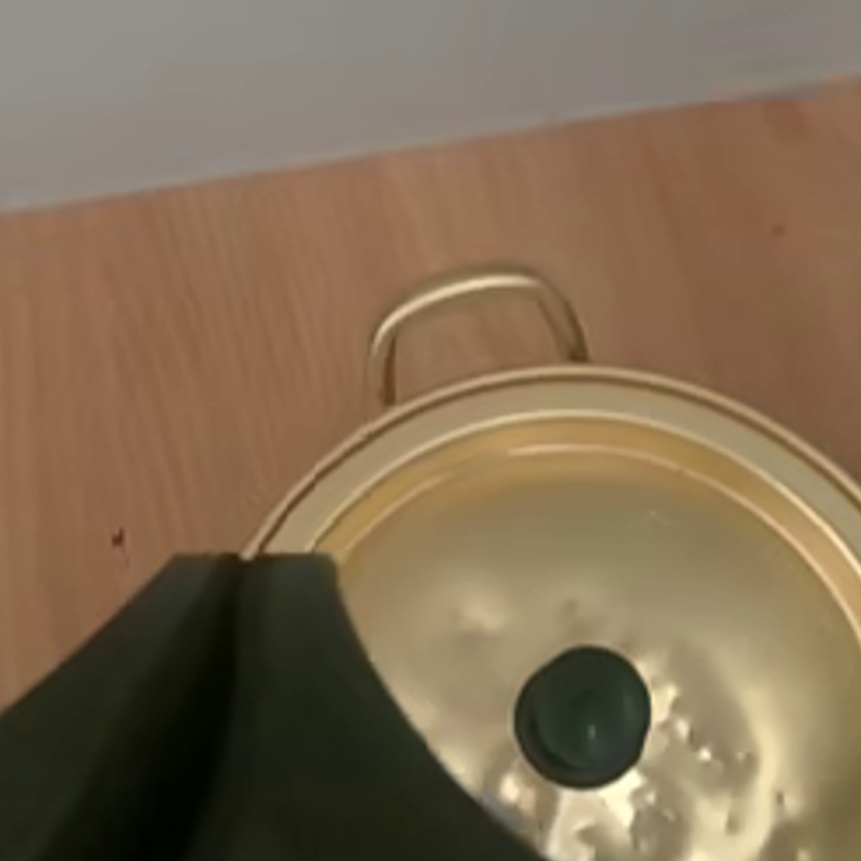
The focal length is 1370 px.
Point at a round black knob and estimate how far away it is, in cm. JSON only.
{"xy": [586, 705], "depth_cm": 28.6}
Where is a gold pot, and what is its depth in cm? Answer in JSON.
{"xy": [631, 603], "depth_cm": 30.8}
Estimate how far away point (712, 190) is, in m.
0.449
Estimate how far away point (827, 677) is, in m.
0.301
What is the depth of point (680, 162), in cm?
45.5
